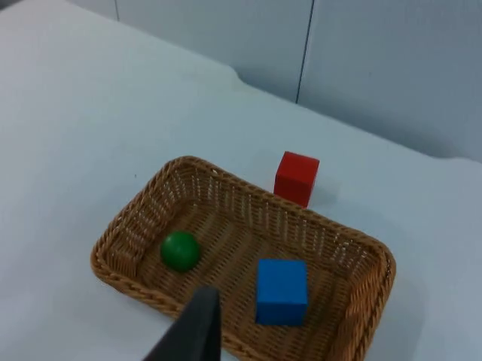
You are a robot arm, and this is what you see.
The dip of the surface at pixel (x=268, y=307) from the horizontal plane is 90°.
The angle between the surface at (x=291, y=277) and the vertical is 90°.
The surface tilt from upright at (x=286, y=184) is 2°.
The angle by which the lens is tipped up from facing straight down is 42°.
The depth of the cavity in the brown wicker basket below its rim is 0.056 m.
